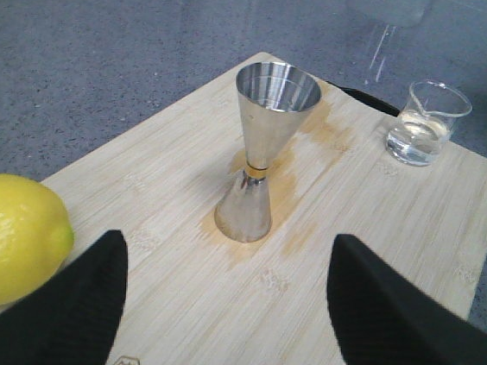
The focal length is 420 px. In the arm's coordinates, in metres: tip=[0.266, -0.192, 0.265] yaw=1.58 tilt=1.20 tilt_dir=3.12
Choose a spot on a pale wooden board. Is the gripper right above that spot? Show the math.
Pale wooden board: at (212, 299)
Going straight down, the gripper lands: below the image
Offset right in the image ≈ 0.006 m
Offset up in the image ≈ 0.061 m
Image right, in the arm's axes = (cos(yaw), sin(yaw)) = (cos(1.58), sin(1.58)) = (-0.009, 1.000)
Image up, in the arm's axes = (-sin(yaw), cos(yaw)) = (-1.000, -0.009)
Move = offset right × image right + offset up × image up = 0.006 × (-0.009, 1.000) + 0.061 × (-1.000, -0.009) = (-0.061, 0.005) m
Target = tip + move = (0.266, -0.192) + (-0.061, 0.005) = (0.205, -0.187) m
Length of the move = √((-0.061)² + 0.005²) = 0.061 m
Lined up (within 0.02 m)? 0.061 ≥ 0.02, so no
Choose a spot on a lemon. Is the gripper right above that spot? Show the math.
Lemon: at (13, 230)
Going straight down, the gripper lands: below the image
Offset right in the image ≈ -0.094 m
Offset up in the image ≈ 0.059 m
Image right, in the arm's axes = (cos(yaw), sin(yaw)) = (cos(1.58), sin(1.58)) = (-0.009, 1.000)
Image up, in the arm's axes = (-sin(yaw), cos(yaw)) = (-1.000, -0.009)
Move = offset right × image right + offset up × image up = -0.094 × (-0.009, 1.000) + 0.059 × (-1.000, -0.009) = (-0.058, -0.095) m
Target = tip + move = (0.266, -0.192) + (-0.058, -0.095) = (0.208, -0.287) m
Length of the move = √((-0.058)² + (-0.095)²) = 0.111 m
Lined up (within 0.02 m)? 0.111 ≥ 0.02, so no
